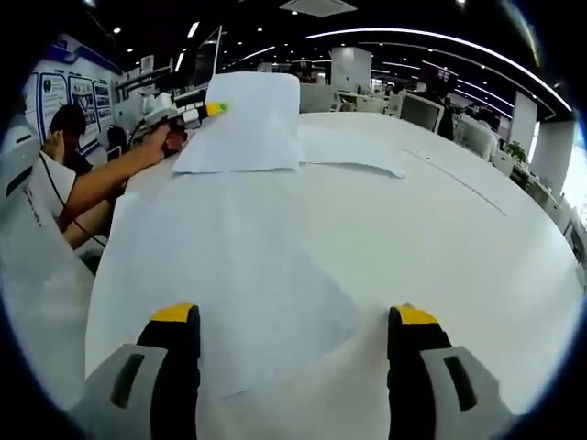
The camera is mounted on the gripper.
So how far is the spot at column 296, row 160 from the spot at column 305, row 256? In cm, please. 17.9 centimetres
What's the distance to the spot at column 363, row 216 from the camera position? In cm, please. 19.2 centimetres
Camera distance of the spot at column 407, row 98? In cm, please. 127.1 centimetres
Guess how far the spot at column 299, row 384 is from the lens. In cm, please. 8.0 centimetres
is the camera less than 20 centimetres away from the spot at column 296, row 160 No
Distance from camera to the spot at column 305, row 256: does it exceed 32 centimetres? No
